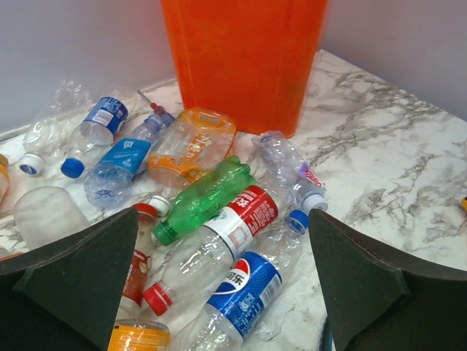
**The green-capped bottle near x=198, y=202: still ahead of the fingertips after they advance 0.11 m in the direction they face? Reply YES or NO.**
YES.

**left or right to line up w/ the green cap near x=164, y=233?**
left

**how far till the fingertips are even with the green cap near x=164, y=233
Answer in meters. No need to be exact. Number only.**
0.11

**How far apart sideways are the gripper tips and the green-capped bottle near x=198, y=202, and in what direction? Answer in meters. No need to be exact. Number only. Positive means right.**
-0.04

